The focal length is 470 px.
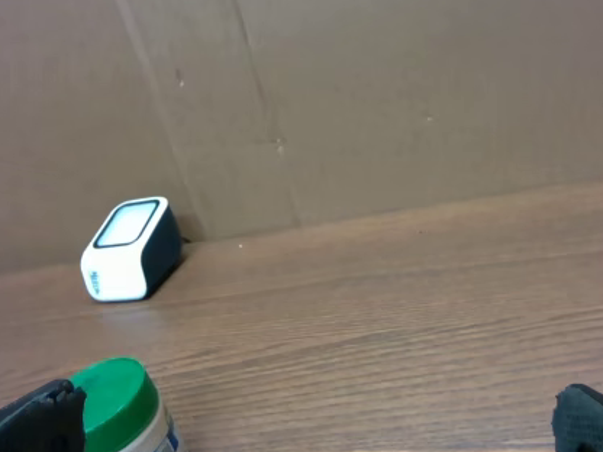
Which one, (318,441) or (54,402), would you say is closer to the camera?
(54,402)

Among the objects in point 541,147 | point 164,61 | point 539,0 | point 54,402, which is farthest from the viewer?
point 164,61

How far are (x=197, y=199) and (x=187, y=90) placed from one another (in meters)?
0.152

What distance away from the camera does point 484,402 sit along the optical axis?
12.18 inches

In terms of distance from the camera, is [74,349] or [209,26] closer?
[74,349]

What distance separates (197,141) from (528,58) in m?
0.422

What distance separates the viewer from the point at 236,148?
2.091 ft

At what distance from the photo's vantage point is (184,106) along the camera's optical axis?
24.65 inches

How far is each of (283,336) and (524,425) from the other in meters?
0.220

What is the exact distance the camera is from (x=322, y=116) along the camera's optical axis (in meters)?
0.596

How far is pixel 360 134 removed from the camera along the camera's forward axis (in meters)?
0.596

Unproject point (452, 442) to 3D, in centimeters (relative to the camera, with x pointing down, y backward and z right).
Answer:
(13.7, -28.8, 9.6)

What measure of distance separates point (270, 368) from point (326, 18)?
0.394m

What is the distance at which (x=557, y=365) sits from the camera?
0.321 meters

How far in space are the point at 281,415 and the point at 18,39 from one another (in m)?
0.592

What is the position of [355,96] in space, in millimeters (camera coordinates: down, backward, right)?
(-159, -577, 67)

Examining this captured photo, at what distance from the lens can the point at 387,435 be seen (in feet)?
1.005

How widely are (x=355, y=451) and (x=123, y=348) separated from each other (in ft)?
0.950

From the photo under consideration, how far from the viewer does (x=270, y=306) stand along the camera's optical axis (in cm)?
49.2

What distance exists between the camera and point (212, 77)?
60.1cm

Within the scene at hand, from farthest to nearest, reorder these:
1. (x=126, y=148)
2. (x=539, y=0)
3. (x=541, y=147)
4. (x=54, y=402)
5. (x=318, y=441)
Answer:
(x=126, y=148)
(x=541, y=147)
(x=539, y=0)
(x=318, y=441)
(x=54, y=402)

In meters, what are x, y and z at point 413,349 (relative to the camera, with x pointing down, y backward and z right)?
(0.101, -0.376, 0.092)

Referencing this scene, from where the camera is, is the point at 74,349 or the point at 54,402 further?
the point at 74,349
